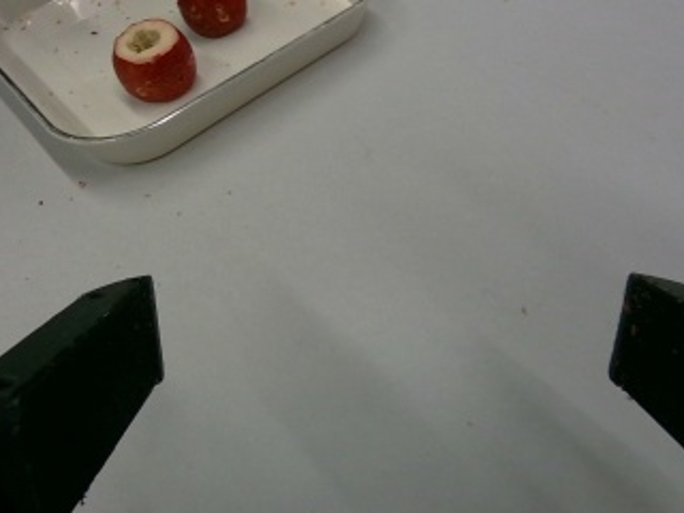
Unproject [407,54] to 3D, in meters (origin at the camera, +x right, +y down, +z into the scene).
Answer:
(0.028, -0.087, 0.198)

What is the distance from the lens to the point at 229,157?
6.75 inches

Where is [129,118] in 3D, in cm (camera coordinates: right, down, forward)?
(-8.3, -5.4, 18.2)

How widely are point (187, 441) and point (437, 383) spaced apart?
0.216ft

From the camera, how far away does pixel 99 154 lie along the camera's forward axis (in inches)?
6.35

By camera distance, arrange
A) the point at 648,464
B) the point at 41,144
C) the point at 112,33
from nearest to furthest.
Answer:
the point at 648,464 → the point at 41,144 → the point at 112,33

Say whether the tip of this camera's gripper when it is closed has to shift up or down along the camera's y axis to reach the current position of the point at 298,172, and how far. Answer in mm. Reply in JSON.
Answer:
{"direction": "up", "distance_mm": 36}

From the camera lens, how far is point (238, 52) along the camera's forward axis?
0.20 meters

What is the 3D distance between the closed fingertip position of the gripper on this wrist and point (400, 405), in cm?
3.3

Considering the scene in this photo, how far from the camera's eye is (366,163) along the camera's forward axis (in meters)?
0.17

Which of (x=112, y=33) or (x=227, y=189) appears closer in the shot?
(x=227, y=189)

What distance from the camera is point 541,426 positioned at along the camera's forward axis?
0.376 ft

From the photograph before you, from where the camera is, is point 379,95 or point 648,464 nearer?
point 648,464

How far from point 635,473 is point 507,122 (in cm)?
12.0

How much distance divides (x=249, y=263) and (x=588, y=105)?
139 millimetres

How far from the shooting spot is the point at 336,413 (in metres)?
0.12

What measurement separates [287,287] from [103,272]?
0.06 metres

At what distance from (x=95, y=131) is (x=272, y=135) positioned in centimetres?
6.9

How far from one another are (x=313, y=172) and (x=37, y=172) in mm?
104

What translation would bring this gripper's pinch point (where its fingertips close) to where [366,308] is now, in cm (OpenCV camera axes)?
(-0.2, 0.9, 2.3)

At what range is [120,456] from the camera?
116 mm

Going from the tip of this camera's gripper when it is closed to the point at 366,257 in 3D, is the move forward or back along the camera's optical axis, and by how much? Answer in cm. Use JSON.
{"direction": "forward", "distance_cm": 3.2}

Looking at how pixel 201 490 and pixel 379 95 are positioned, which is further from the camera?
pixel 379 95

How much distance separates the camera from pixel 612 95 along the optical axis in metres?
0.18

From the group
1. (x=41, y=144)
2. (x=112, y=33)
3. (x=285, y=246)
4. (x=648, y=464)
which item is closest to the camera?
(x=648, y=464)

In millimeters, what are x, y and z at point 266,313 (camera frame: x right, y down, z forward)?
(-22, 17, 136)

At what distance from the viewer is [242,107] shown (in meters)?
0.19
